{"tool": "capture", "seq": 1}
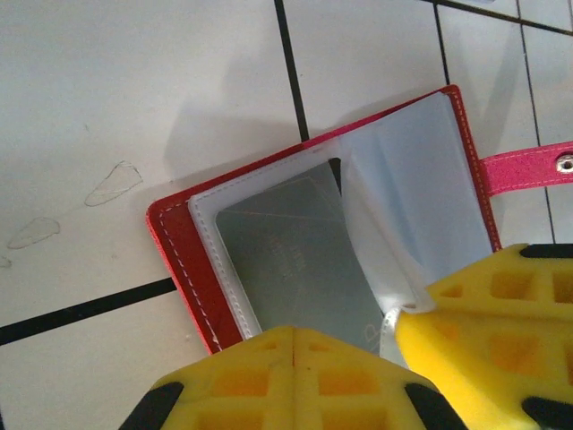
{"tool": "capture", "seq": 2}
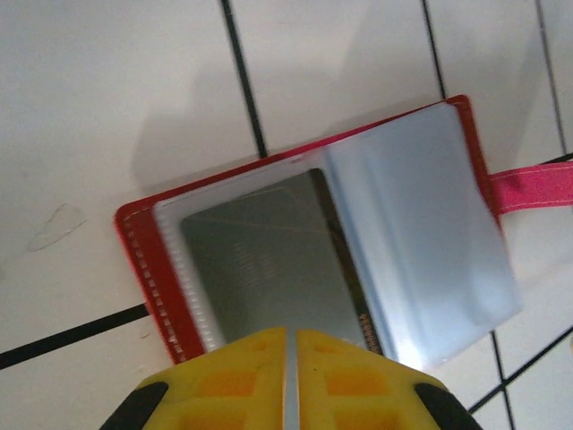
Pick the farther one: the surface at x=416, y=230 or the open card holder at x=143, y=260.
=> The surface at x=416, y=230.
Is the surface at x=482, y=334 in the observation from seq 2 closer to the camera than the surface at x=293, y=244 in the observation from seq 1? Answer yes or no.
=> No.
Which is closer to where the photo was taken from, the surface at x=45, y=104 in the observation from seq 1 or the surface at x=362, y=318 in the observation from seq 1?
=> The surface at x=45, y=104 in the observation from seq 1.
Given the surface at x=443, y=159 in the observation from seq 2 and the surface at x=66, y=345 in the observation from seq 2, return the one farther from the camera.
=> The surface at x=443, y=159 in the observation from seq 2.
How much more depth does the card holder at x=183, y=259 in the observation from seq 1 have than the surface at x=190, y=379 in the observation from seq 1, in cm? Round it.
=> ~3 cm.
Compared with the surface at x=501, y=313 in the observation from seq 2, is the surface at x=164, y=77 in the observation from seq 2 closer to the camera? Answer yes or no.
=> Yes.
